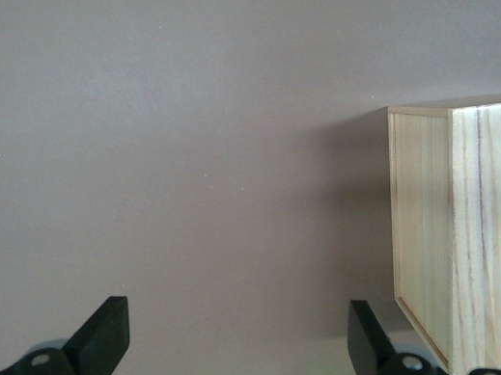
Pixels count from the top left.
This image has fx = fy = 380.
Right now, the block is 36 cm from the gripper tips.
